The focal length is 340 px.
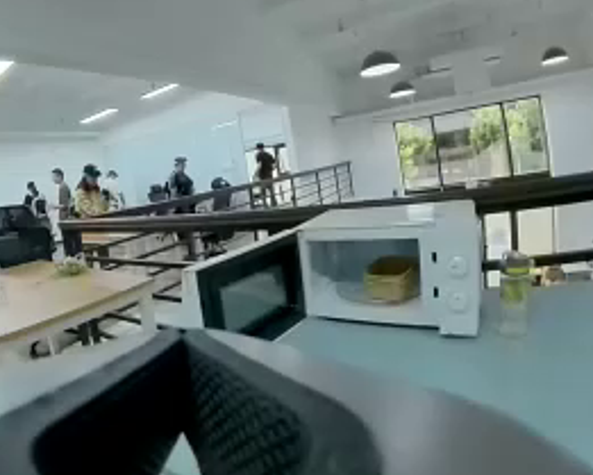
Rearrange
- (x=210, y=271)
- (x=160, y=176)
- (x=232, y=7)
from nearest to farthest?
(x=210, y=271), (x=232, y=7), (x=160, y=176)

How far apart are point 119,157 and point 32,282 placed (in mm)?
5035

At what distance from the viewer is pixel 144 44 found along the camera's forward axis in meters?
2.419

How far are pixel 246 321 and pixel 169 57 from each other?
2.857 m

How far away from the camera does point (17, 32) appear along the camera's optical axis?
139.6 centimetres

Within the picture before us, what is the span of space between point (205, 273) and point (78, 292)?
99.7 centimetres

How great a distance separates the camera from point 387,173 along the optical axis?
7400 millimetres

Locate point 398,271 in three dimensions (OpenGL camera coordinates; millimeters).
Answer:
(276, -95, -979)

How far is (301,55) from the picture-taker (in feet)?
17.410

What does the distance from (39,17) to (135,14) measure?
96.0 cm

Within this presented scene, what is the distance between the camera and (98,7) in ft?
6.354

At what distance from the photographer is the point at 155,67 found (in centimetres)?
256.3

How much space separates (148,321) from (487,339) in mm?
1260

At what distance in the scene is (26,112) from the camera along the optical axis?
4336mm

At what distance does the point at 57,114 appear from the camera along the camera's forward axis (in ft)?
15.544

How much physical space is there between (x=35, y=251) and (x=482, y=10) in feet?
23.217

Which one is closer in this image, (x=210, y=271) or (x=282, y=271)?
(x=210, y=271)

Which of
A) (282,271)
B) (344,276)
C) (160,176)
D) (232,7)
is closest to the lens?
(282,271)

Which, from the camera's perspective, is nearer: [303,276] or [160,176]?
[303,276]

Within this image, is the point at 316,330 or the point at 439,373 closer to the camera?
the point at 439,373

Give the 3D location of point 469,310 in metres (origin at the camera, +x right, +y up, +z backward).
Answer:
(0.359, -0.157, -0.738)

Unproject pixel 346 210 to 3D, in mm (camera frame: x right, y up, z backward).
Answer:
(153, 80, -1086)

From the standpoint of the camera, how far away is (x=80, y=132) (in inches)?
215.52
